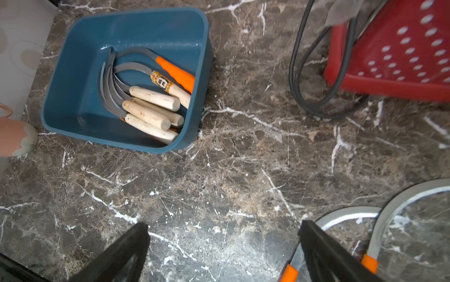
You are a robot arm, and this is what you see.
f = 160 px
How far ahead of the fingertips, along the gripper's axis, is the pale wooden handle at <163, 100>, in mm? approximately 232 millimetres
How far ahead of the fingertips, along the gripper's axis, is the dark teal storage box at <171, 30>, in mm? approximately 321 millimetres
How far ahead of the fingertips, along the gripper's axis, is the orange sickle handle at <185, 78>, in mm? approximately 265 millimetres
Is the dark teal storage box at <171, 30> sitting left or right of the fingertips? left
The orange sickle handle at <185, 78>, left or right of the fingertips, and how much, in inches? left 3.1 inches
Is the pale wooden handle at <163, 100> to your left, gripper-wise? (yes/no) yes
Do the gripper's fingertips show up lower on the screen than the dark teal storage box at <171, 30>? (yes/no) yes
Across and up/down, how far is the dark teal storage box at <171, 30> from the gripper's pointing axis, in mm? left 113 millimetres and up 131 millimetres
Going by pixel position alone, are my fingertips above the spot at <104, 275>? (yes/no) yes
